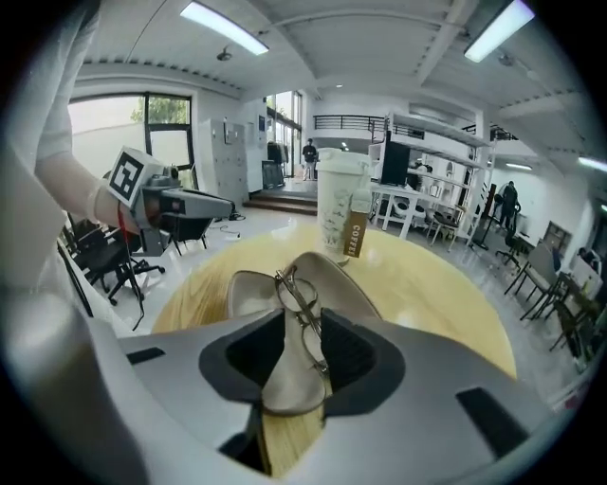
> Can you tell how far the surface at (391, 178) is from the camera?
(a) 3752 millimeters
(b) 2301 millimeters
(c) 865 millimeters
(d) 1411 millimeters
(d)
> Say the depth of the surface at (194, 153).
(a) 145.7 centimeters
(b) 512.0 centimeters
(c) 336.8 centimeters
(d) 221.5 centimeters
(d)
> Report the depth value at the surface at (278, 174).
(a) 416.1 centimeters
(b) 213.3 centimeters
(a)
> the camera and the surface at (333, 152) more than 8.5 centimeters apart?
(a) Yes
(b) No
(a)
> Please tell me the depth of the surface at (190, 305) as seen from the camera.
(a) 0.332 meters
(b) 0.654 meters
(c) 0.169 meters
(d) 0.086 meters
(c)
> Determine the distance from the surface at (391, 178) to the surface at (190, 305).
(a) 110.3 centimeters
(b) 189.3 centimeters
(b)
